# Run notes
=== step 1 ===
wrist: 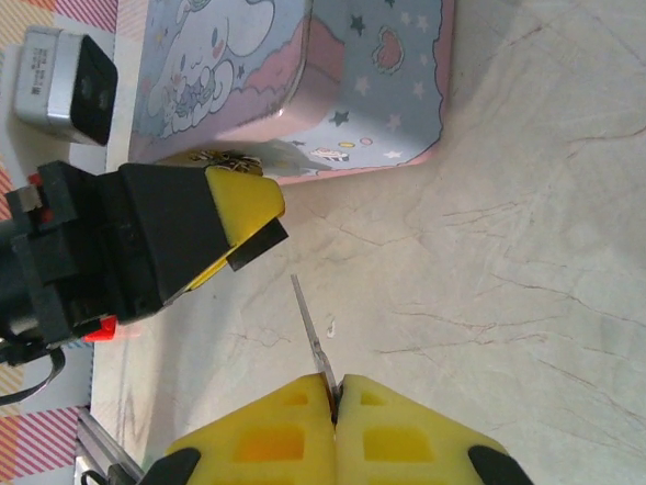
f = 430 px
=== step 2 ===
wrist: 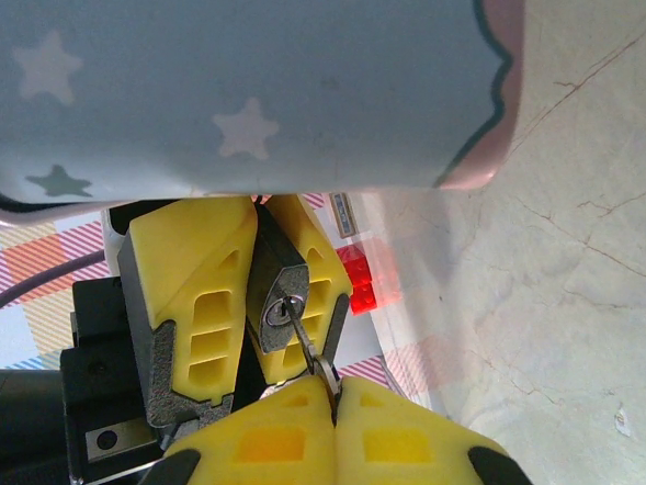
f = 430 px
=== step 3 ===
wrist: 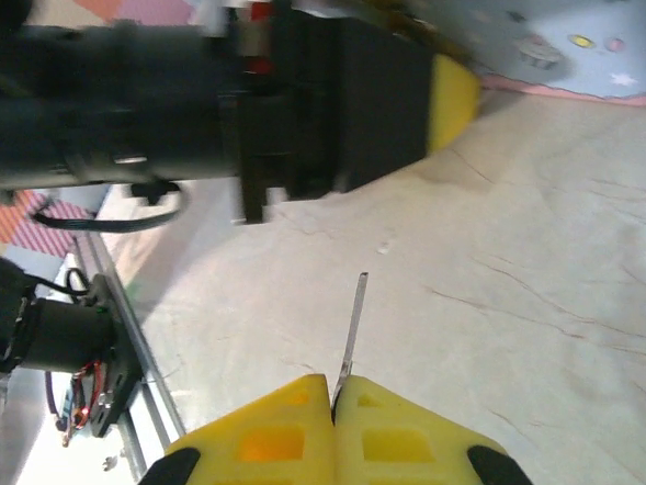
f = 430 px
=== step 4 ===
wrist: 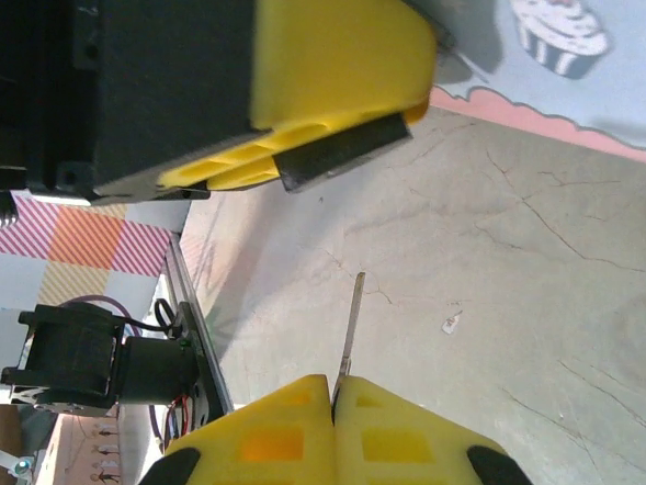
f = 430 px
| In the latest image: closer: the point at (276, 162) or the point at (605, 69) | The point at (605, 69). |
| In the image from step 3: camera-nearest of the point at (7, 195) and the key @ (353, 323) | The point at (7, 195). |
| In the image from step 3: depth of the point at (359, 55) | 14 cm. |
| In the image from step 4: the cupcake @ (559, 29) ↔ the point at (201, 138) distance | 6 cm. |
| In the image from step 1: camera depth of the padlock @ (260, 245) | 20 cm. |
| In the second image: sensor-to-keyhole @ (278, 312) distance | 11 cm. |
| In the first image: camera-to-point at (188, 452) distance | 6 cm. |
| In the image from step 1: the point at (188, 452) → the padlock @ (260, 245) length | 14 cm. |
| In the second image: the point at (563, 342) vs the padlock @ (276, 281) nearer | The padlock @ (276, 281). |
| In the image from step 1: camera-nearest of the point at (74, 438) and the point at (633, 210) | The point at (633, 210). |
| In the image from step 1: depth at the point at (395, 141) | 16 cm. |
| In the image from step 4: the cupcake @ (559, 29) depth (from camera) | 7 cm. |
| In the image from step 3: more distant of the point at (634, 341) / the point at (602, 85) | The point at (602, 85). |
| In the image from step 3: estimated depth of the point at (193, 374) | 29 cm. |
